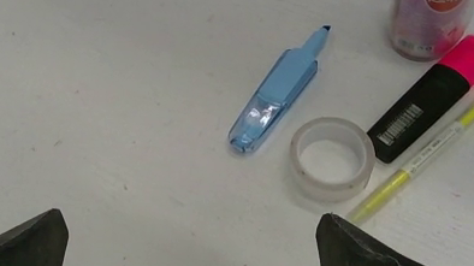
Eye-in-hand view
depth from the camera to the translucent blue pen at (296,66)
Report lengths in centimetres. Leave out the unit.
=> 32.1
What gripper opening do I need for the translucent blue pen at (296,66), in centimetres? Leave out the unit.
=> 2.4
